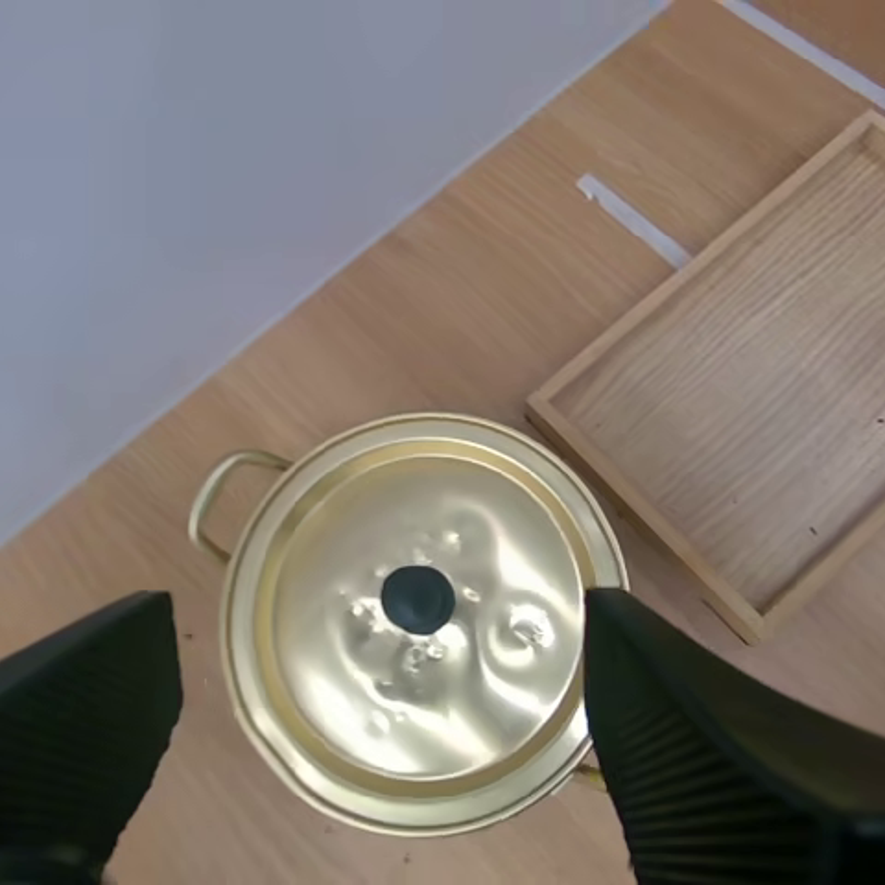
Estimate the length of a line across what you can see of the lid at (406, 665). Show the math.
Actual size ≈ 17.0 cm
Opposite edges: (370, 828), (463, 417)
Size in pixels = √((463 − 370)² + (828 − 417)²) = 421 px
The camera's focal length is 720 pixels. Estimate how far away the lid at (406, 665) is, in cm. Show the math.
Distance = focal length × actual size ÷ size in pixels = 720 × 17.0 ÷ 421 = 29.1 cm
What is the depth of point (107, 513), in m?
0.408
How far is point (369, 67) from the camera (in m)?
0.339
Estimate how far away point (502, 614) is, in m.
0.291
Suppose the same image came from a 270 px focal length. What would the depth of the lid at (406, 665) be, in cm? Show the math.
Distance = focal length × actual size ÷ size in pixels = 270 × 17.0 ÷ 421 = 10.9 cm
